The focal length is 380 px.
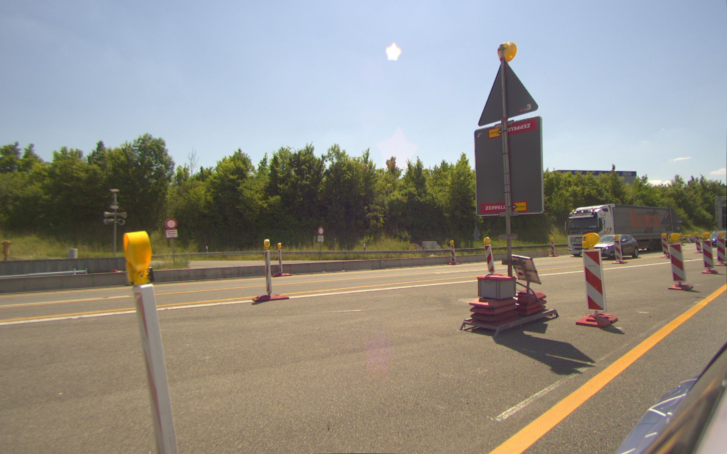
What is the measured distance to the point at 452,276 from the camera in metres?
14.5

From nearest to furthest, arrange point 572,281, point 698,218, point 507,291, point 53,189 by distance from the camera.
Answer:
point 507,291 → point 572,281 → point 53,189 → point 698,218

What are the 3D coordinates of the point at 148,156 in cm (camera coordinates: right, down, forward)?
(-2314, -699, 4150)

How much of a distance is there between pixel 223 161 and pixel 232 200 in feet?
22.9

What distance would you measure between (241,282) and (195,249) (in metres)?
25.3

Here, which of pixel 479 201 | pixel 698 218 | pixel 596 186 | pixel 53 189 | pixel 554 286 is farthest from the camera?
pixel 698 218

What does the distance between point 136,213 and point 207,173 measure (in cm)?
1144

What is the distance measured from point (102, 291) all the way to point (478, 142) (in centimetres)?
1291

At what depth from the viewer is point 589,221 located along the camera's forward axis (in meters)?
31.0

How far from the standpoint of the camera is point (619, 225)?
98.7ft

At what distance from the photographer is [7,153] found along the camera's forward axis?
42565 millimetres

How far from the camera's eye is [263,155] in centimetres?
5068

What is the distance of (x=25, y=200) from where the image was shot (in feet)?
119

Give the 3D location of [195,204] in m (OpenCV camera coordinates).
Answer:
(-17.45, -1.88, 40.20)

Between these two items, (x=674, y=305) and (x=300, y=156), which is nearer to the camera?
(x=674, y=305)

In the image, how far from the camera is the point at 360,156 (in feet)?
149

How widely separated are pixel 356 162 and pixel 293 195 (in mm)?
7944

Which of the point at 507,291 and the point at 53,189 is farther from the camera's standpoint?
the point at 53,189

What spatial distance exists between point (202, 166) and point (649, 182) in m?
77.6

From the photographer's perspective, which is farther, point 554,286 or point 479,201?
point 554,286

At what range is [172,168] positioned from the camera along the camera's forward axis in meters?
42.0

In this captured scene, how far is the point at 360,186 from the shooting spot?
43638 millimetres

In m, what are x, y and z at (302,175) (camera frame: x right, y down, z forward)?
(-6.46, -5.24, 43.52)
